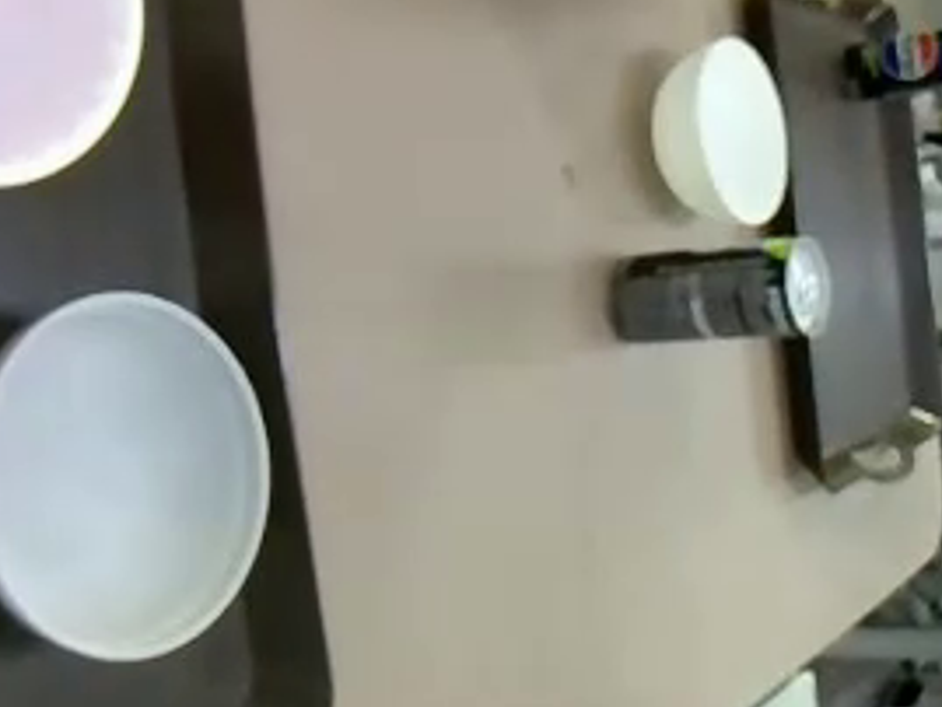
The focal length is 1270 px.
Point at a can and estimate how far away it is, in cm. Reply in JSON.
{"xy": [765, 288], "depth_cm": 64.6}
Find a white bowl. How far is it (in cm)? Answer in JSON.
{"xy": [719, 120], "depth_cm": 72.8}
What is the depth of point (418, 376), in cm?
57.2
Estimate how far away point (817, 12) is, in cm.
97.9
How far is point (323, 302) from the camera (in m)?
0.527
